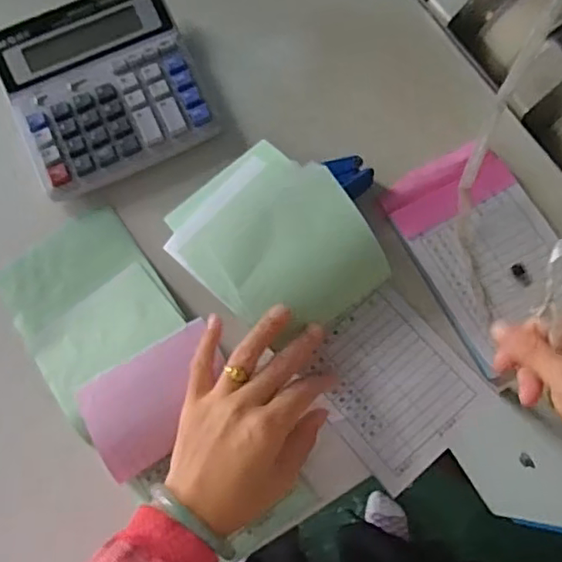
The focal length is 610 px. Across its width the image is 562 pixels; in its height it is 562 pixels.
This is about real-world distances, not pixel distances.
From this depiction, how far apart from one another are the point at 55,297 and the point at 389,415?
0.907 feet

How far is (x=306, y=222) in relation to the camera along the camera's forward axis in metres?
0.447

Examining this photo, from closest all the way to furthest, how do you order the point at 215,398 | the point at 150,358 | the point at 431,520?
the point at 215,398
the point at 150,358
the point at 431,520

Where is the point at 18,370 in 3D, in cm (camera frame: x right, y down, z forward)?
(-21.1, 7.2, 48.8)

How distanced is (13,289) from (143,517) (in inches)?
8.97

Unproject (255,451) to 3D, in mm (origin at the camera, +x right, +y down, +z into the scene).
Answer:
(-16, 105, 374)

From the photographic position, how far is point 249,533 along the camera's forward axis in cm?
42.9

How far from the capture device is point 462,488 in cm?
123.7

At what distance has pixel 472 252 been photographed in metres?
0.473

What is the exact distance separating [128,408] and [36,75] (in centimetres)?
30.3

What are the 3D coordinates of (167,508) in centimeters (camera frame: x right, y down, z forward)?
(-6.9, 13.8, 37.0)

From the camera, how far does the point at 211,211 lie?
1.566 ft

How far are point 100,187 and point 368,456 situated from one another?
301mm

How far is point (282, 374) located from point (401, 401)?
3.96 inches

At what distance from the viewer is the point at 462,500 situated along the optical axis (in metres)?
1.237

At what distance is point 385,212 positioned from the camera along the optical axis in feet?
1.628

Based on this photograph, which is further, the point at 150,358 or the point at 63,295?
the point at 63,295

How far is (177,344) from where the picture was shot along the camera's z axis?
1.460ft

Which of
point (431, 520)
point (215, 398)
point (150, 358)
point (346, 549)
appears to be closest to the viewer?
point (215, 398)

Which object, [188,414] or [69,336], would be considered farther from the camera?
[69,336]

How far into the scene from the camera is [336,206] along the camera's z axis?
0.448 meters

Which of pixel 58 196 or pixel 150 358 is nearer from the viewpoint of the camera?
pixel 150 358

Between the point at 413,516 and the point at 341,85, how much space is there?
96.9 centimetres
